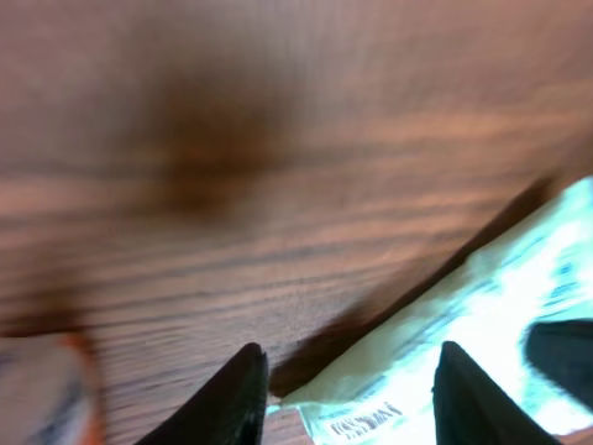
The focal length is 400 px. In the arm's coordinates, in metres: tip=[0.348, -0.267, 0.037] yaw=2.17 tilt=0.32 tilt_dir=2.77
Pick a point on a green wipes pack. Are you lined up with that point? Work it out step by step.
Green wipes pack: at (554, 272)
Spot straight below the gripper: (308, 286)
Gap right in the picture ≈ 0.081 m
Gap up in the picture ≈ 0.007 m
Picture right, in the arm's axes = (cos(yaw), sin(yaw)) = (cos(2.17), sin(2.17)) = (-0.564, 0.826)
Picture up, in the arm's axes = (-sin(yaw), cos(yaw)) = (-0.826, -0.564)
Move = gap right × picture right + gap up × picture up = 0.081 × (-0.564, 0.826) + 0.007 × (-0.826, -0.564) = (-0.051, 0.063) m
Goal = tip + move = (0.348, -0.267) + (-0.051, 0.063) = (0.297, -0.204) m
Length of the move = √((-0.051)² + 0.063²) = 0.081 m
Lined up (within 0.02 m)? 0.081 ≥ 0.02, so no
